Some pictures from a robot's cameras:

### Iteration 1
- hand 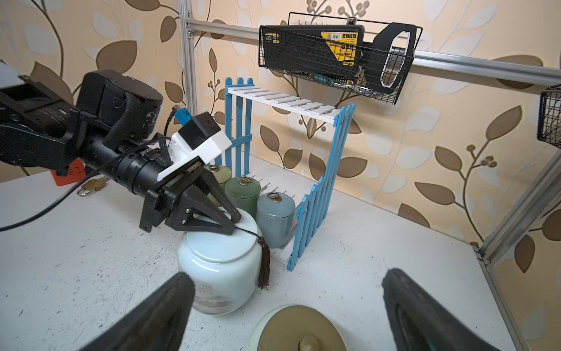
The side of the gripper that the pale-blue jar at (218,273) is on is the left.

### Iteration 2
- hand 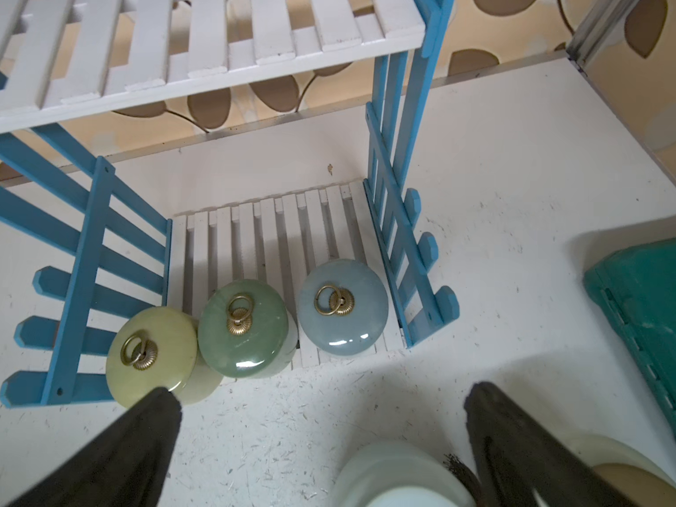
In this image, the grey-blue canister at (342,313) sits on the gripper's right.
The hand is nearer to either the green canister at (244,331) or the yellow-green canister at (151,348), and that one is the green canister.
